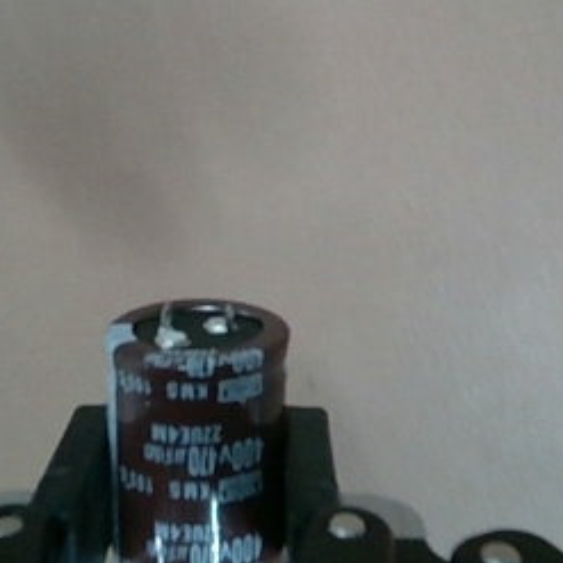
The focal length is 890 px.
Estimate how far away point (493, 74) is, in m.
0.235
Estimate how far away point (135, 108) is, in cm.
24.1
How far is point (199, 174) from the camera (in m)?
0.243
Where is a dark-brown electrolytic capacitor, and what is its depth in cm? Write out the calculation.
Position in the image: (192, 434)
Opposite edges: (112, 466), (283, 466)
Apparent size = 283 - 112 = 171 px
Actual size ≈ 2.7 cm
Distance = focal length × actual size / apparent size = 890 × 2.7 / 171 = 14.1 cm
